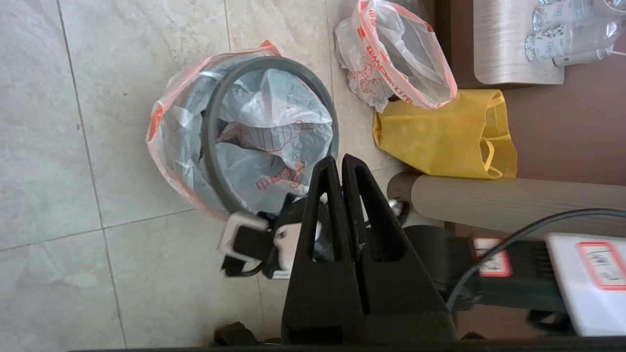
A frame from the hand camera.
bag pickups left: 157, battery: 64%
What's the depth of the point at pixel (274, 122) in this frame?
About 498 mm

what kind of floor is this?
It's a pale tiled floor with thin grout lines.

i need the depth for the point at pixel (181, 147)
About 418 mm

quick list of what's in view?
plastic bags, grey ring, yellow bag, clear bottles, black gripper

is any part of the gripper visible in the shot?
yes, its black fingers

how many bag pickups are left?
There are 157 bag pickups left.

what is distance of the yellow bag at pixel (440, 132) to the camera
About 878 mm

